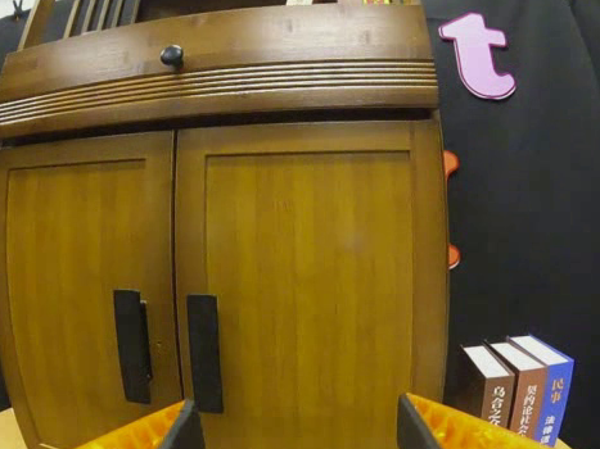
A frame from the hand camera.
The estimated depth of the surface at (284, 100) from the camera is 425mm.
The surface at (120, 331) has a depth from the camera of 407mm.
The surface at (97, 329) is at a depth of 447mm.
